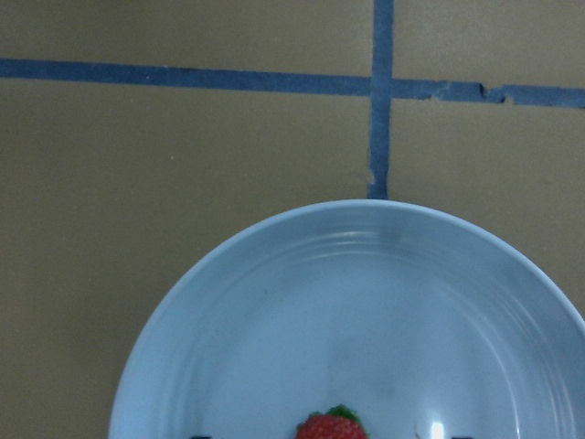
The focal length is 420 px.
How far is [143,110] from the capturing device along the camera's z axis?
0.202 m

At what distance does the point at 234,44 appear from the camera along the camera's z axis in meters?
0.205

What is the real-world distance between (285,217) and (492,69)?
0.125m

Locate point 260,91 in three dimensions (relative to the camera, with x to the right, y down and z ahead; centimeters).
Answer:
(-1.6, -6.0, 20.2)

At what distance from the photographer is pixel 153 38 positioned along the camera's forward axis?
20.5cm

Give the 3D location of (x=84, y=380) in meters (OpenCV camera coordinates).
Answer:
(-0.094, 0.072, 0.189)

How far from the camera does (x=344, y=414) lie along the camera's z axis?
18.2cm

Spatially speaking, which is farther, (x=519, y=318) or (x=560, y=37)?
(x=560, y=37)

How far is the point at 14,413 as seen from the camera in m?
0.187

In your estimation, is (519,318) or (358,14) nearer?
(519,318)

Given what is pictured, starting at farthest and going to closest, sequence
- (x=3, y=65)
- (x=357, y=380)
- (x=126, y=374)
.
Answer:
(x=3, y=65) > (x=357, y=380) > (x=126, y=374)

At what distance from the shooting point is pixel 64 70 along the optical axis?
0.204 metres

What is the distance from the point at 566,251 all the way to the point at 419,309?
2.90 inches

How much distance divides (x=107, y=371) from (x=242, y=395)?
0.204 feet

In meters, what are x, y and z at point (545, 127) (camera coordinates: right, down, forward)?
(0.118, -0.043, 0.198)

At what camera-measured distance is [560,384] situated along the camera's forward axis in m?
0.175

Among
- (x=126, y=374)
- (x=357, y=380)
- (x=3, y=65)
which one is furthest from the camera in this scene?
(x=3, y=65)

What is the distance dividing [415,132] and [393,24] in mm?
54

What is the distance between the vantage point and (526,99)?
0.200 metres

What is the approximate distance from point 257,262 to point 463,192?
0.101 m

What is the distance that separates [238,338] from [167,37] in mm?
146

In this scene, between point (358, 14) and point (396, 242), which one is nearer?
point (396, 242)

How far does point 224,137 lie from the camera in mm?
200
